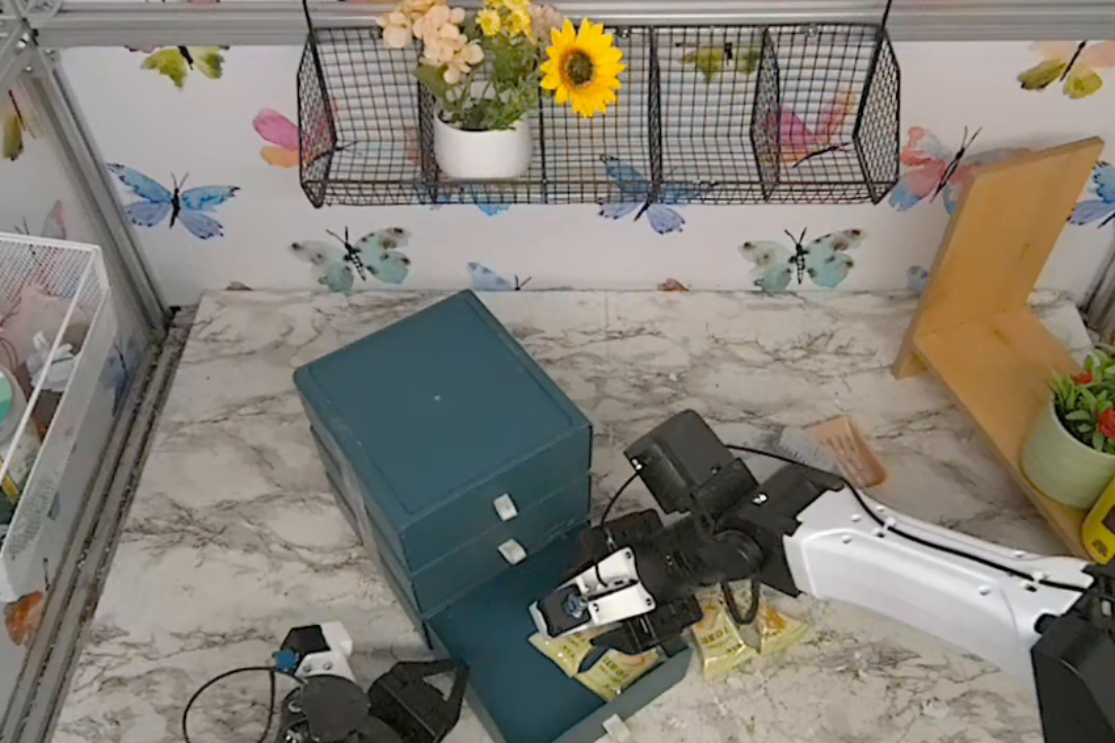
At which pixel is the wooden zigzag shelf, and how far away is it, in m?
(984, 357), 1.096 m
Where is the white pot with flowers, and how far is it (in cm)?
(495, 85), 92.7 cm
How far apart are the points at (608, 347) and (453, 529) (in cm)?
47.0
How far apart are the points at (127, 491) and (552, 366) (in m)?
0.50
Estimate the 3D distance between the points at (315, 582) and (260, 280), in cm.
44.3
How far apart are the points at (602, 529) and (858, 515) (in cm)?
23.8
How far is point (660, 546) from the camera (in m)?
0.77
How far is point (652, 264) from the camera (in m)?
1.23
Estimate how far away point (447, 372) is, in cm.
87.2
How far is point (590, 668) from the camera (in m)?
0.92
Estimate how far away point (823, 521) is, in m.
0.63
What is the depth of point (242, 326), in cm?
121.6
